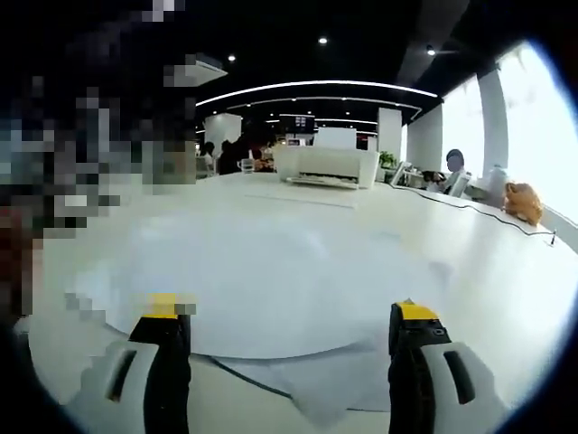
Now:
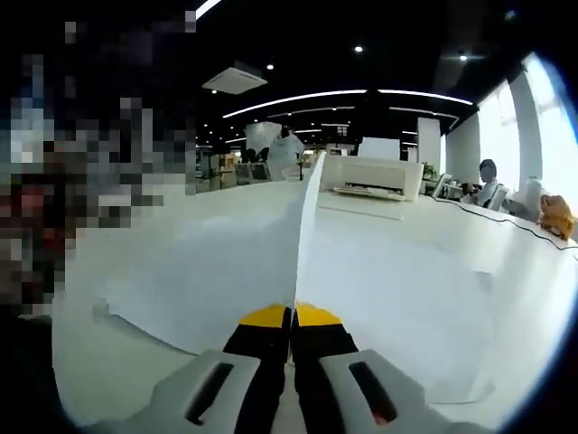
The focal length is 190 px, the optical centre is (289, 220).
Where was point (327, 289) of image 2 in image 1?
[270, 284]
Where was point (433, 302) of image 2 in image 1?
[386, 293]
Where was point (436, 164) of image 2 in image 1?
[396, 152]
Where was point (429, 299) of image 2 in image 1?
[381, 291]
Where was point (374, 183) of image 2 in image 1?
[329, 172]
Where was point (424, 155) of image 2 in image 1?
[385, 144]
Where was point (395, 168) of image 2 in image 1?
[349, 157]
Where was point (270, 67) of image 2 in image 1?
[232, 58]
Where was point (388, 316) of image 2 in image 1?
[335, 311]
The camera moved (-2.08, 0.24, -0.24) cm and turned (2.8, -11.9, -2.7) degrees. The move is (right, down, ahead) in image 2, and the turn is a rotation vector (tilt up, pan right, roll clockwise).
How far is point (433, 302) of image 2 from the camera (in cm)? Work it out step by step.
Same point in image 1: (386, 293)
Lens distortion: too large to triangulate
Estimated depth ~ 12.6 cm
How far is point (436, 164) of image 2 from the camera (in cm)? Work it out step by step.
Same point in image 1: (396, 152)
Lens distortion: too large to triangulate
Estimated depth ~ 395.7 cm
